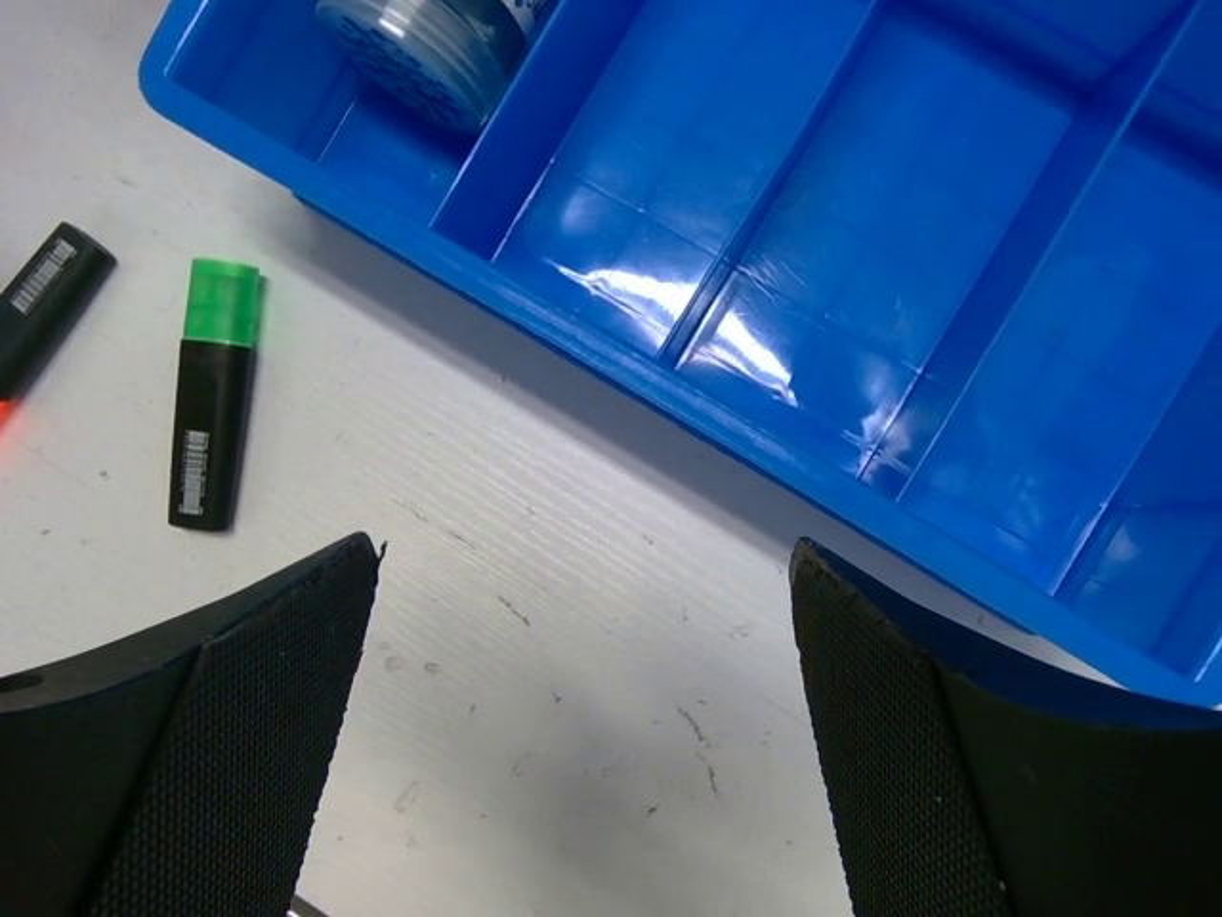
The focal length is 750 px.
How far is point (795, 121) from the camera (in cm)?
28.0
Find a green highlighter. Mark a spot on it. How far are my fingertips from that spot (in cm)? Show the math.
Where the fingertips would meet: pixel (579, 553), depth: about 14.9 cm
Green highlighter: pixel (226, 291), depth: about 28.8 cm
Forward = object depth - fingertip depth = 28.8 - 14.9 = 13.9 cm
Right of the fingertips: about -14.3 cm
Down from the fingertips: about -8.6 cm
Straight-line distance = sqrt(forward^2 + right^2 + down^2) = sqrt(13.9^2 + (-14.3)^2 + (-8.6)^2) = 21.7 cm
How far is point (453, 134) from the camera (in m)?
0.29
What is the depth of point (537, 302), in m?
0.20
